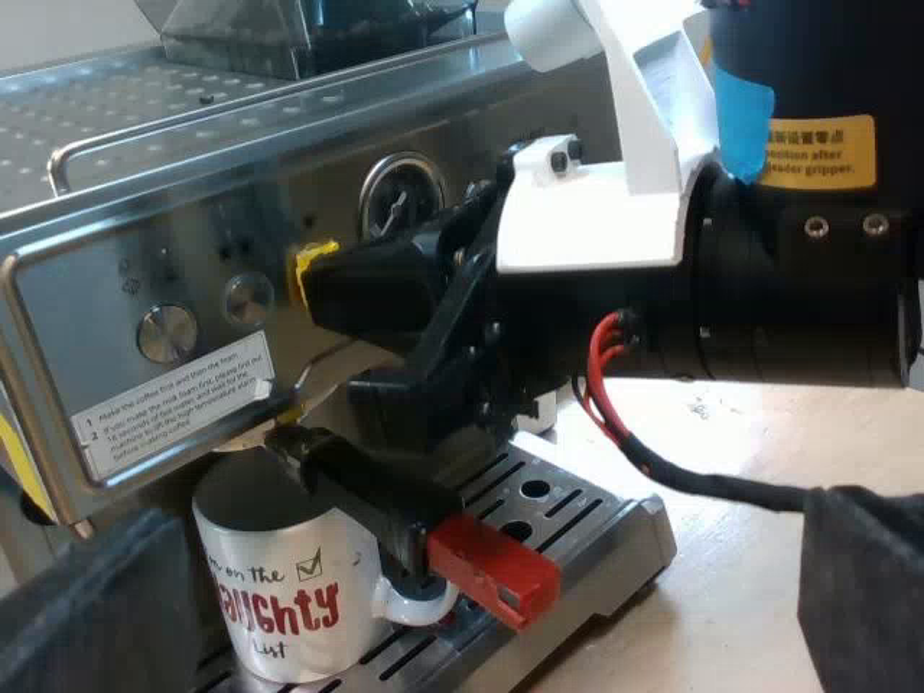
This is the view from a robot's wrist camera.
- What is the camera-frame offset (left/right, up/down, forward/back) of the round gauge at (402, 188) relative to the mug at (306, 595)? (in cm) Round it. Count right and down and forward as positive.
= +5, -17, -7
- From this view, does the yellow tag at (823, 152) appear narrower than 3 cm?
= Yes
- To get the round gauge over to the espresso machine at (178, 172), would it have to go right or left in the image?
= left
- Which direction, right or left, gets the yellow tag over to the espresso machine at (178, 172)?
= left
- Assuming the mug stays put, should the yellow tag be carried down or up in the picture to reach it?
= down
- If the espresso machine at (178, 172) were slid to the mug, which way would it move in the image, down or up?
= down
